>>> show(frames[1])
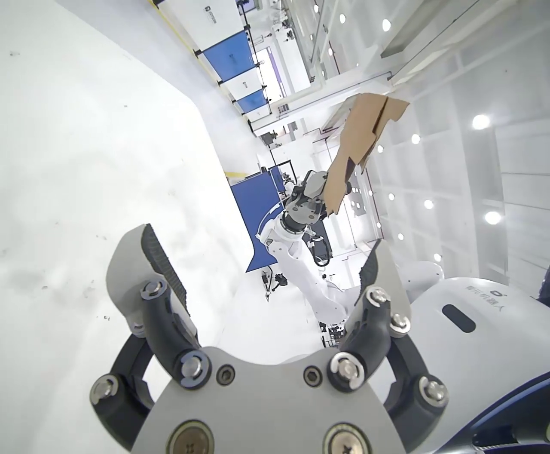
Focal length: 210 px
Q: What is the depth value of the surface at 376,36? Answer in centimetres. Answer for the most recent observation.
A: Maybe 457 cm.
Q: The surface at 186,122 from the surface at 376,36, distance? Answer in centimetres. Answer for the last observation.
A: The distance is about 657 cm.
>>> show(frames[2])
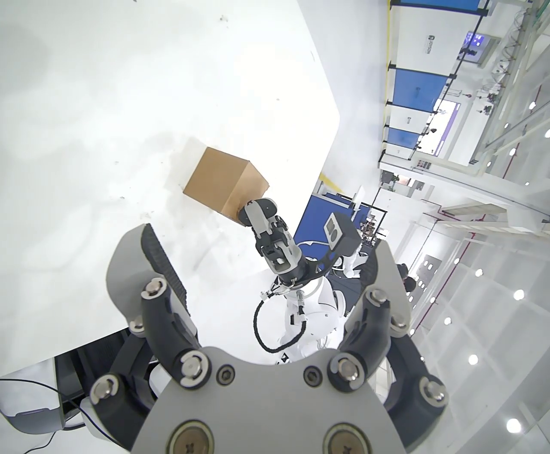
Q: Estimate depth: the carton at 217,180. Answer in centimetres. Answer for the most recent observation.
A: Roughly 29 cm.
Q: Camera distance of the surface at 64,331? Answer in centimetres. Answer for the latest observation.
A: Maybe 23 cm.
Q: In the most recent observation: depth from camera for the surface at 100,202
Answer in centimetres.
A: Depth: 22 cm.
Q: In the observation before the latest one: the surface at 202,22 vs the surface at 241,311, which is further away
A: The surface at 202,22.
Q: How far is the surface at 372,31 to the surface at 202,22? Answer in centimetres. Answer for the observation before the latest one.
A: Looks like 414 cm.
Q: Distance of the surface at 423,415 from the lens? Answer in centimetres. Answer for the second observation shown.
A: Looks like 5 cm.
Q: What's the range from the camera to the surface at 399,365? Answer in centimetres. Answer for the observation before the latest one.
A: Depth: 8 cm.
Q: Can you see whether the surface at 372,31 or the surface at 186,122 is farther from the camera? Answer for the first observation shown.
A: The surface at 372,31.
